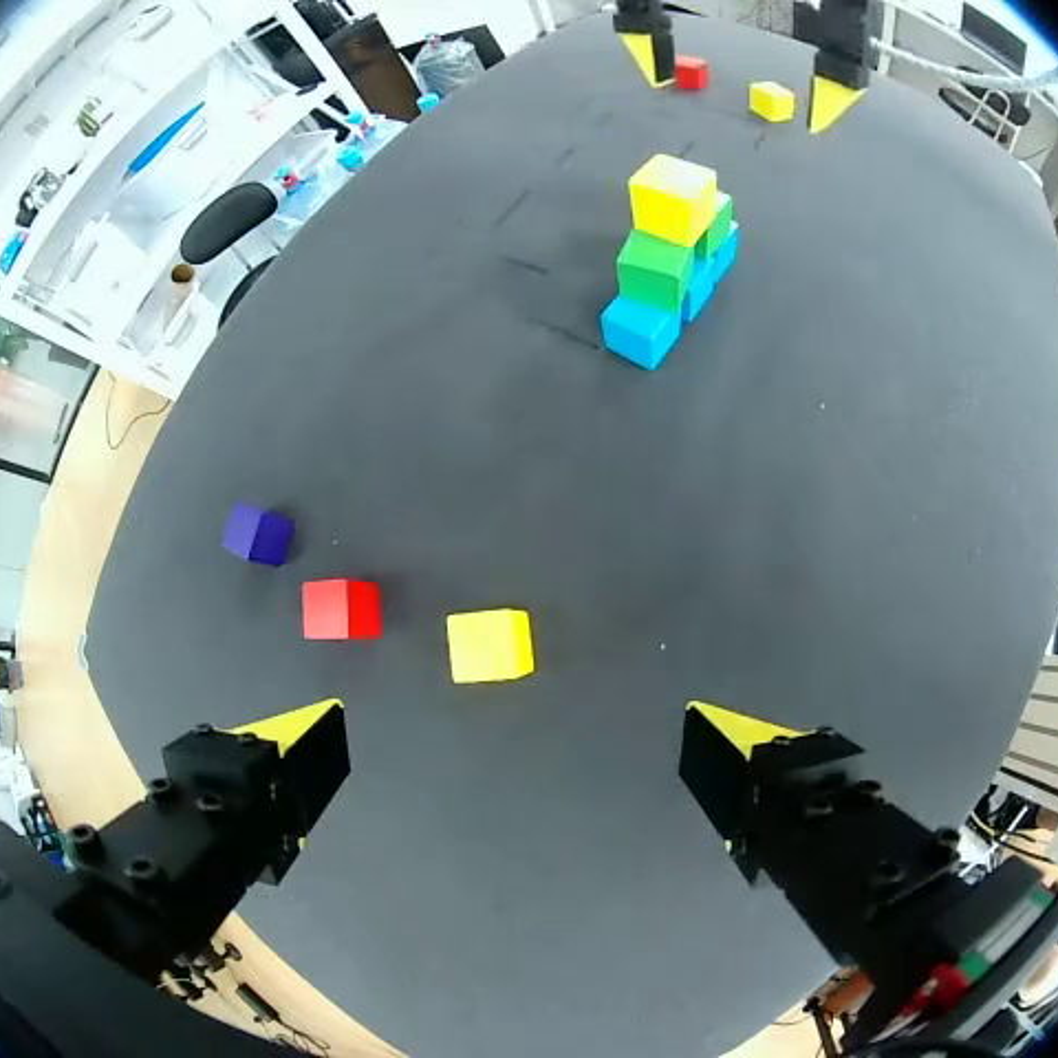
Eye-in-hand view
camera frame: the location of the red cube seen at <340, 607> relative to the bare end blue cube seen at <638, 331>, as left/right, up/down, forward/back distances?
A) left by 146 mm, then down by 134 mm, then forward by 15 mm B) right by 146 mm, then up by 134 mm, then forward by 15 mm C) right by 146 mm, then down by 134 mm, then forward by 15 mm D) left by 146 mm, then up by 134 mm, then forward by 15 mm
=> A) left by 146 mm, then down by 134 mm, then forward by 15 mm
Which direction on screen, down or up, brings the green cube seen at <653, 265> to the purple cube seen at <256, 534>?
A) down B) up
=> A) down
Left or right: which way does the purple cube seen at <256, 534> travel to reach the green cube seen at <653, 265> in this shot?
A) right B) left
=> A) right
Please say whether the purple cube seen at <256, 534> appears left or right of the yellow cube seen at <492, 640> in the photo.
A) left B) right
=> A) left
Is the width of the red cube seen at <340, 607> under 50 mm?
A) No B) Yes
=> B) Yes
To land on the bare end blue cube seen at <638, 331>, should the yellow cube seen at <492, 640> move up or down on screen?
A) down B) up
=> B) up
